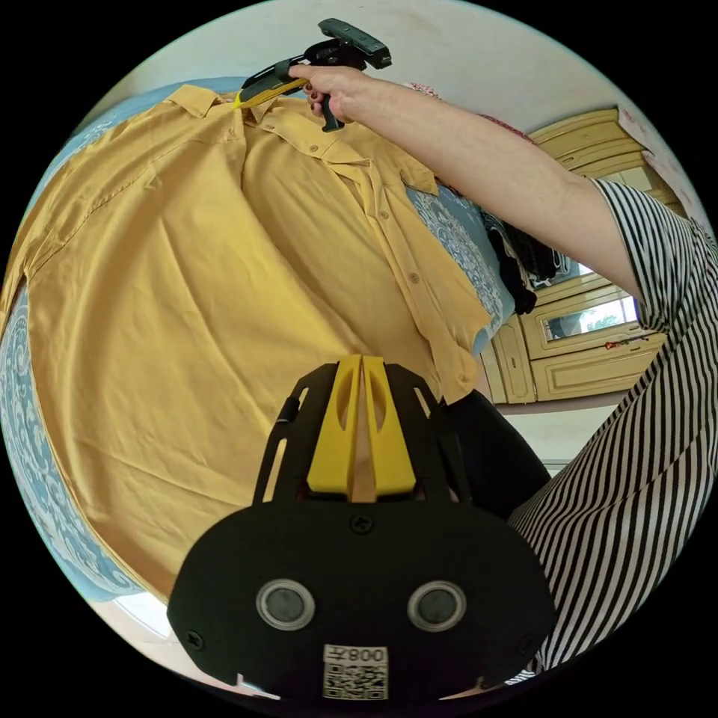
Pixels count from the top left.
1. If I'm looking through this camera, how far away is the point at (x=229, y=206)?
198 mm.
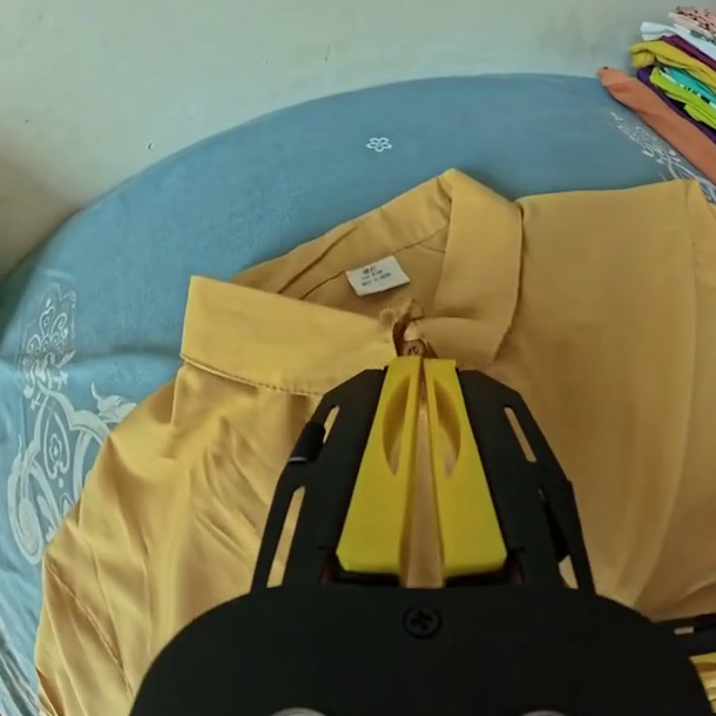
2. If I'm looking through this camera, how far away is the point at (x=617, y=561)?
180 mm.
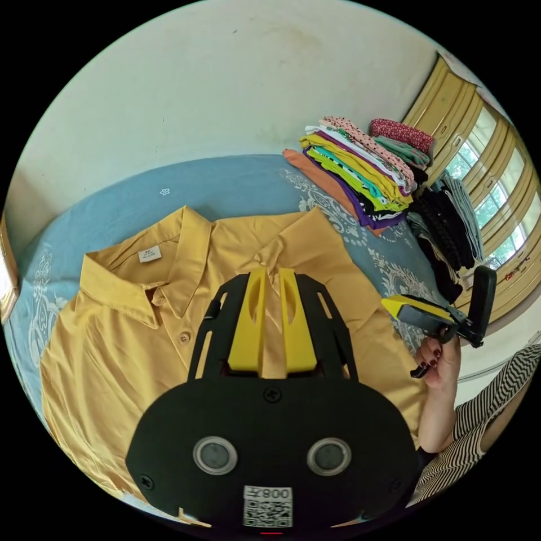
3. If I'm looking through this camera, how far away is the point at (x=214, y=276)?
300 mm.
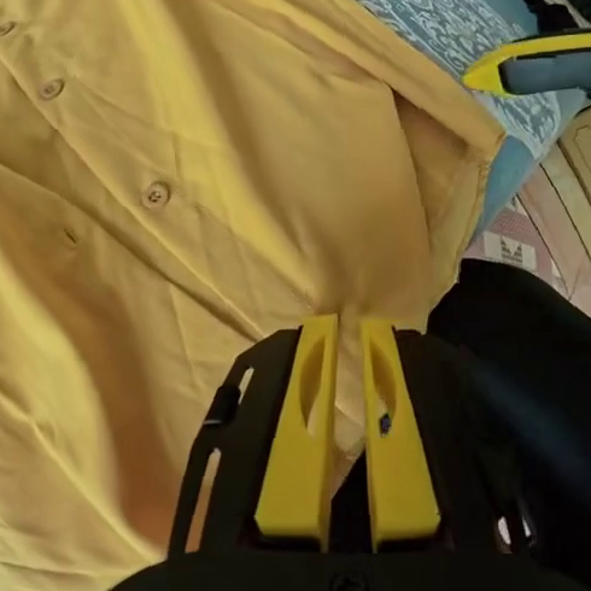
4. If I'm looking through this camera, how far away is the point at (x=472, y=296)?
301 mm.
